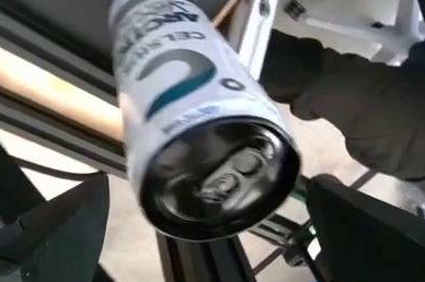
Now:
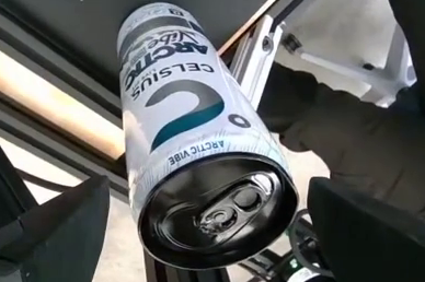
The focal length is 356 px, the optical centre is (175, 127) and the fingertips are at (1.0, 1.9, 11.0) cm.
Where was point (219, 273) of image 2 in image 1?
[233, 245]
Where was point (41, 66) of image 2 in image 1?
[34, 54]
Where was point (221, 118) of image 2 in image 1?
[214, 83]
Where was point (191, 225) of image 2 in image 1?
[193, 196]
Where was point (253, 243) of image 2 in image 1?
[260, 209]
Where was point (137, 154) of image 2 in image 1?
[131, 129]
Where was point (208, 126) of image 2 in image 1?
[200, 92]
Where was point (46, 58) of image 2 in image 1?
[39, 46]
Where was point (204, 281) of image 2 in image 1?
[217, 254]
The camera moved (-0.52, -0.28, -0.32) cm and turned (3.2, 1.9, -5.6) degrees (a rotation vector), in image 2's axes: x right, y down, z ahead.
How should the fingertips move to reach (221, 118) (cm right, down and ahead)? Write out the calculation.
Match in image 1: (214, 83)
Lens distortion: small
Corrected for the turn = (214, 83) rotated by (-3.2, -1.9, 5.6) degrees = (205, 107)
Shift in x = 205 - 221 = -16 px
Pixels from centre = 205 - 175 = 30 px
Depth = (focal length × move right - pixels from centre × move ahead) / shift = (356 × (-0.52) - 30 × (-0.32)) / (-16) = (-185.12 - (-9.6)) / (-16) = -175.52 / (-16) = 11.0 cm
Right of the camera = (x - centre x) × depth / focal length = (221 - 175) × 11.0 / 356 = 1.4 cm
Down from the camera = (y - centre y) × depth / focal length = (118 - 127) × 11.0 / 356 = -0.3 cm
Offset = (right, down, depth) - fingertips = (1.4, -0.3, 11.0) - (1.0, 1.9, 11.0) = (0.4, -2.2, 0.0) cm
If I closed now, would that point be between the fingertips? no
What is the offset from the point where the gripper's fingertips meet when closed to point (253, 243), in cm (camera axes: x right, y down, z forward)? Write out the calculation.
Match in image 1: (260, 209)
Lens distortion: small
Corrected for the turn = (260, 209) rotated by (-3.2, -1.9, 5.6) degrees = (239, 237)
Shift in x = 239 - 253 = -14 px
Pixels from centre = 239 - 175 = 64 px
Depth = (focal length × move right - pixels from centre × move ahead) / shift = (356 × (-0.52) - 64 × (-0.32)) / (-14) = (-185.12 - (-20.48)) / (-14) = -164.64 / (-14) = 11.8 cm
Right of the camera = (x - centre x) × depth / focal length = (253 - 175) × 11.8 / 356 = 2.6 cm
Down from the camera = (y - centre y) × depth / focal length = (243 - 127) × 11.8 / 356 = 3.8 cm
Offset = (right, down, depth) - fingertips = (2.6, 3.8, 11.8) - (1.0, 1.9, 11.0) = (1.6, 1.9, 0.8) cm
If I closed now, would that point be between the fingertips? no
